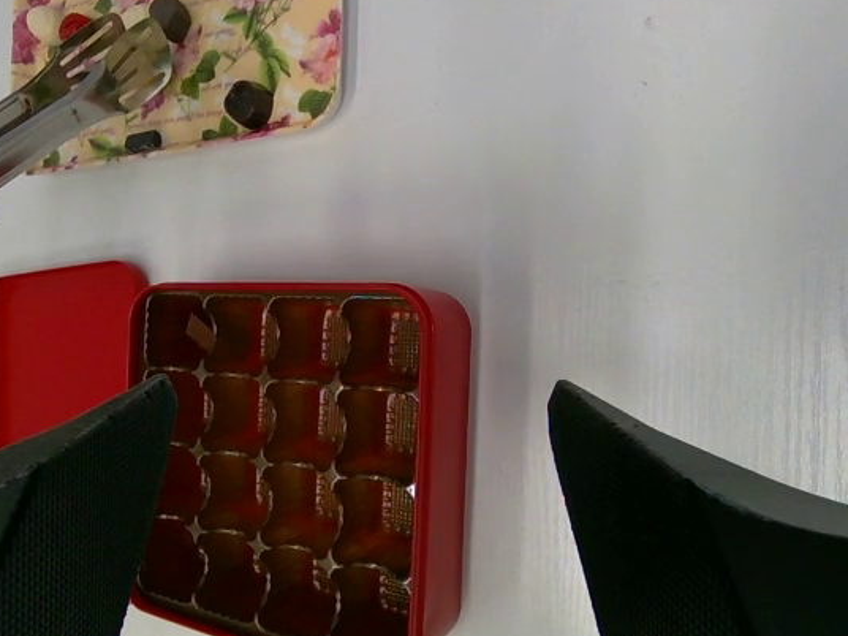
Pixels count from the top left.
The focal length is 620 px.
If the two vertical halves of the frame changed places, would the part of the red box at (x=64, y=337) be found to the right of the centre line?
yes
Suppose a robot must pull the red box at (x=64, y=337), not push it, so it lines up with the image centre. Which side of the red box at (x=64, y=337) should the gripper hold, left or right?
right
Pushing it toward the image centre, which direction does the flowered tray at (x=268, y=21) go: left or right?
right
